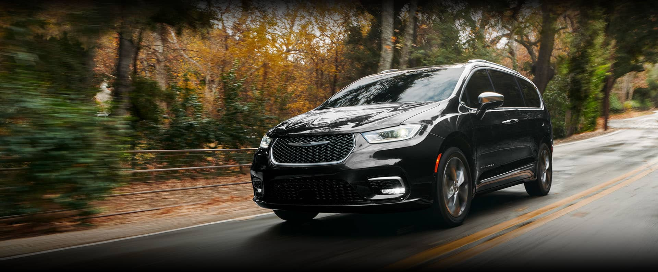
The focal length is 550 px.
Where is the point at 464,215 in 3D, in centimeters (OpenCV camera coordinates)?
(144, 84, 582)

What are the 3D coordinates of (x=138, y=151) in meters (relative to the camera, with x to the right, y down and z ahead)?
(-3.16, 0.25, 9.06)

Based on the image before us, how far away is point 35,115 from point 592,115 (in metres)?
28.2

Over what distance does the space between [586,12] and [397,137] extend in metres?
23.7

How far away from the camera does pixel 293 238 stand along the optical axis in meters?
5.52

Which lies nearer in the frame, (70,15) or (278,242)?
(278,242)

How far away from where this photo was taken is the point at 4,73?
6.51m

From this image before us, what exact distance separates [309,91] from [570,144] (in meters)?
12.0

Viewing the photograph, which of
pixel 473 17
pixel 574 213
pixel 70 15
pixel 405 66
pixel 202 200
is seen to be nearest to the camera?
pixel 574 213

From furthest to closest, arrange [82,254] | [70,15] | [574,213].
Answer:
1. [70,15]
2. [574,213]
3. [82,254]

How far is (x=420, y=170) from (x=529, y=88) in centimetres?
403

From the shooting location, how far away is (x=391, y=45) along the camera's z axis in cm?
1642

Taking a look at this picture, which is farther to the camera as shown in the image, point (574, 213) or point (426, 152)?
point (574, 213)

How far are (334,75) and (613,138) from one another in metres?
12.5

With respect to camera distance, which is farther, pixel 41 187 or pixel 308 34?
pixel 308 34

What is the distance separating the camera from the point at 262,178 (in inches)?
221

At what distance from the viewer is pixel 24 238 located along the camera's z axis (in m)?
6.35

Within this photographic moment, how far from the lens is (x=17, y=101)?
6395 millimetres

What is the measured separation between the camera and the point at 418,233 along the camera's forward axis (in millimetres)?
5422

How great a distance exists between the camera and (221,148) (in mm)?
14938

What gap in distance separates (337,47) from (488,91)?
1933 cm

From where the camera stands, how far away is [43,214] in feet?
22.0

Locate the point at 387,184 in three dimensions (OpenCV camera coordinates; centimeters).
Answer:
(53, 44, 502)
